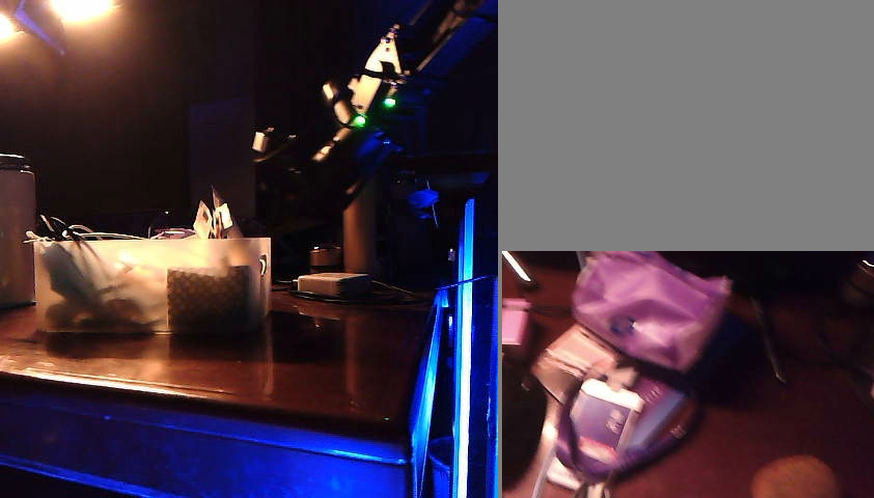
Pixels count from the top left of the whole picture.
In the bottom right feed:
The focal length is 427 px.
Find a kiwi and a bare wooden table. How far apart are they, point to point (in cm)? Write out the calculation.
Kiwi: pixel (795, 488), depth: about 34.5 cm
Bare wooden table: pixel (722, 422), depth: about 43.3 cm
Difference in the image plane: about 5.1 cm
Depth difference = 43.3 - 34.5 = 8.8 cm
Total distance = sqrt(difference in the image plane^2 + depth difference^2) = sqrt(5.1^2 + 8.8^2) = 10.2 cm
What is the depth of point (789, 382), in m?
0.46
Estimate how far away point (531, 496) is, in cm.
39.3
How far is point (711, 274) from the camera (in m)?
0.54
